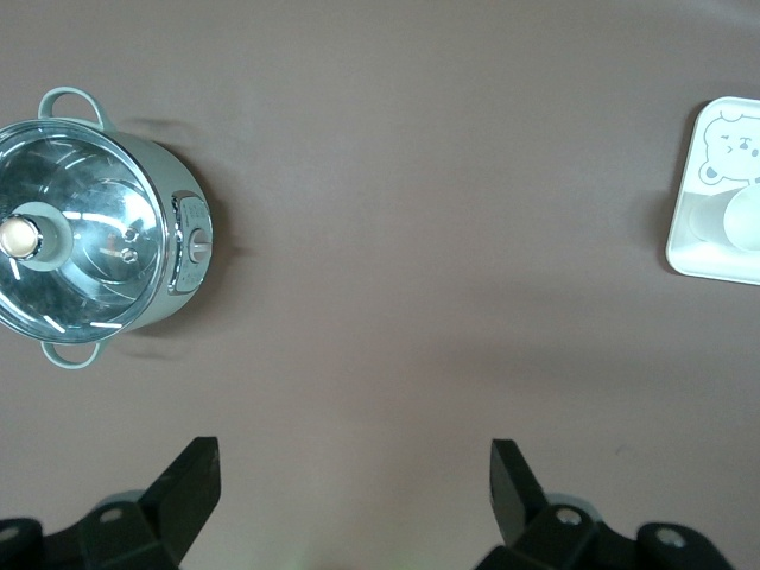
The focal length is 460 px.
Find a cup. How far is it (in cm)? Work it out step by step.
Pixel: (739, 220)
Edge pixels: (724, 191), (724, 246)
Size in pixels = 246 − 191 = 55 px
True size ≈ 6.4 cm
Distance from the camera = focal length × true size / size in pixels = 460 × 6.4 / 55 = 53.5 cm
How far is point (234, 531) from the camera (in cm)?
68.9
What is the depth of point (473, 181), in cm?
59.6
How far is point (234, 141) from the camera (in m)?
0.602
